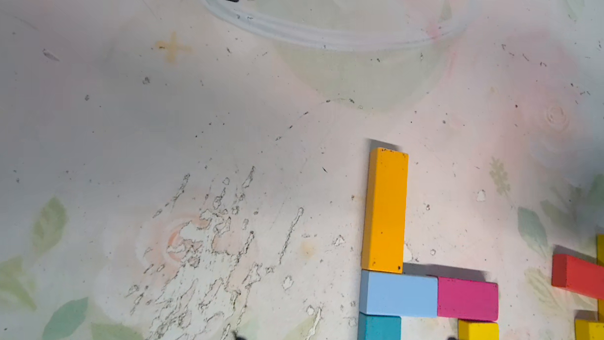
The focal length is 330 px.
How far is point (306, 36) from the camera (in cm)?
28.0
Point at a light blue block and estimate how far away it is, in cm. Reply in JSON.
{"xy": [403, 295], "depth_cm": 25.0}
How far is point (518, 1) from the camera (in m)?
0.378
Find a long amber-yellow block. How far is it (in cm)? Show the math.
Location: (387, 188)
Edges: (365, 208), (405, 211)
Size in pixels = √((405 - 365)² + (211 - 208)²) = 40 px
Physical size ≈ 3.2 cm
Depth = focal length × physical size / size in pixels = 330 × 3.2 / 40 = 26.4 cm
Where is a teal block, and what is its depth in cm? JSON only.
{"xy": [380, 328], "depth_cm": 24.1}
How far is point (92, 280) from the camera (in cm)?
20.3
